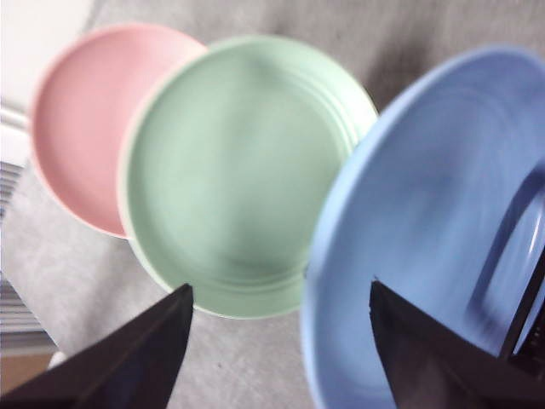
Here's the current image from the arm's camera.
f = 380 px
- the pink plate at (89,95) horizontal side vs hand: left
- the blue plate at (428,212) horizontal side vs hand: right
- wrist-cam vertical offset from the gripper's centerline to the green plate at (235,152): 0.6 centimeters up
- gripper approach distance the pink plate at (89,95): 26.5 centimeters
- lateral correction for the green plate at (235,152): left
